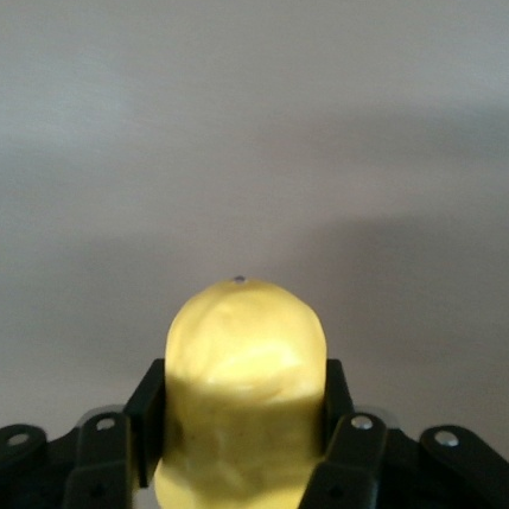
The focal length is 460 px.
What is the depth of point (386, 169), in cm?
22.8
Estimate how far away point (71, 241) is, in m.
0.238
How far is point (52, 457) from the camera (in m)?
0.109
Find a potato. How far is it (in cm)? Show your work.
Location: (241, 385)
Opposite edges: (165, 391), (321, 404)
Size in the image = sqrt((321 - 165)^2 + (404 - 391)^2) = 157 px
Real size ≈ 4.4 cm
Distance = focal length * real size / size in the image = 460 * 4.4 / 157 = 12.9 cm
